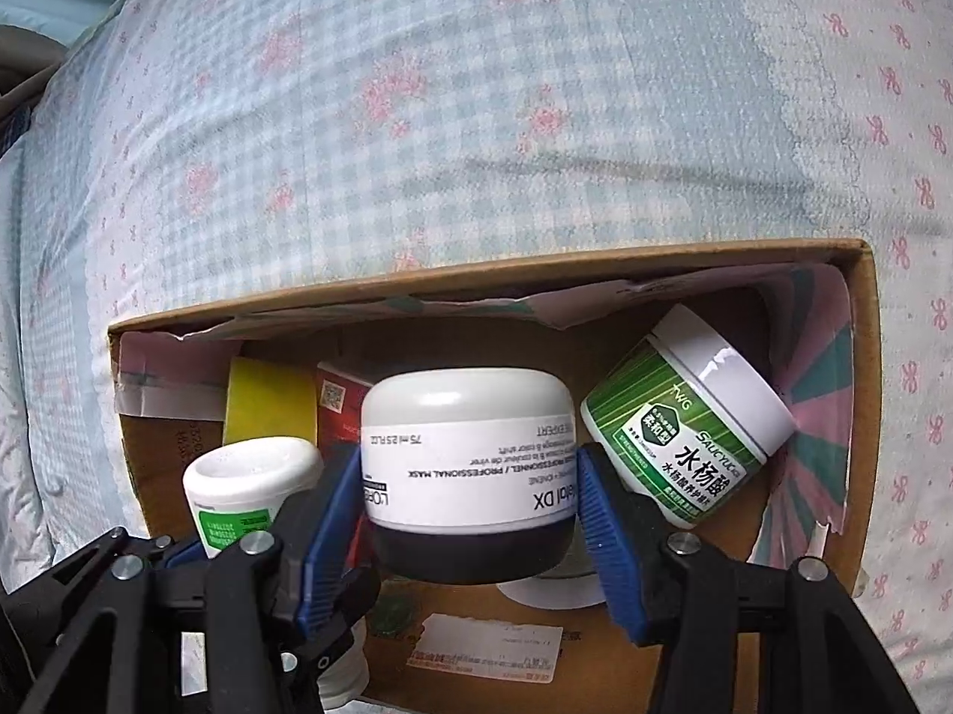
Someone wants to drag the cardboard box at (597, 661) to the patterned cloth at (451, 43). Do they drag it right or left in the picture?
left
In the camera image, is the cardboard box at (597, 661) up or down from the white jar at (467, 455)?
down
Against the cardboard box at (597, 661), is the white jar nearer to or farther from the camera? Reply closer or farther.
closer
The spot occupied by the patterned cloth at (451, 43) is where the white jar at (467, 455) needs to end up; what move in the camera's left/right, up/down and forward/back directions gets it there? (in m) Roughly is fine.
left by 0.01 m, up by 0.18 m, forward by 0.11 m
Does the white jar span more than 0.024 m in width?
yes
